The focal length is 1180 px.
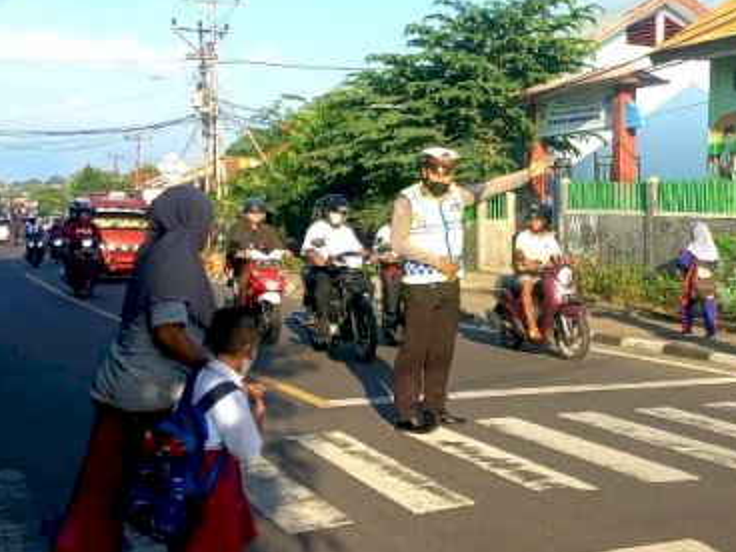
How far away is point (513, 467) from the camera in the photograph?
697 cm

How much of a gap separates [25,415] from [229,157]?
6331 centimetres

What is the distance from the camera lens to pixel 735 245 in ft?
56.7

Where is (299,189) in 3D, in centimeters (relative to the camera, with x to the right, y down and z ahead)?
(-192, -245, 3329)

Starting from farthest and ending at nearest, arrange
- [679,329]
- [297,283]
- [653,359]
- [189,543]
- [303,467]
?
1. [297,283]
2. [679,329]
3. [653,359]
4. [303,467]
5. [189,543]

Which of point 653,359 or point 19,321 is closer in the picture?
point 653,359

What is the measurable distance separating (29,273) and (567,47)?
16.0 meters

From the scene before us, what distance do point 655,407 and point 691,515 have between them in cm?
361

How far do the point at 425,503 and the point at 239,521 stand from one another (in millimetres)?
1972

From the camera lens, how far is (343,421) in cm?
873

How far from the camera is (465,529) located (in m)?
5.62

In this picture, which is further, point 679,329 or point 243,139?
point 243,139

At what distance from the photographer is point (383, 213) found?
2843 cm

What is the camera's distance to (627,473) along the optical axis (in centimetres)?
677

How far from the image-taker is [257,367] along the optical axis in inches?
472

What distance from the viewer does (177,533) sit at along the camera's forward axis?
13.8ft

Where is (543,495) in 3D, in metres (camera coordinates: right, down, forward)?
(0.93, 1.17, 6.25)

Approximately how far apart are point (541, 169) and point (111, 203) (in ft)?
68.3

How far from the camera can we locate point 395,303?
41.4 feet

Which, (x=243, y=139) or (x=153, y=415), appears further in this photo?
(x=243, y=139)

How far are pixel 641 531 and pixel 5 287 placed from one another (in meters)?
23.0

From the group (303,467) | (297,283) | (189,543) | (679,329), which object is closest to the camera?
(189,543)

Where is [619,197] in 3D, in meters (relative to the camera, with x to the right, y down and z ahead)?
(4.44, -1.40, 20.56)
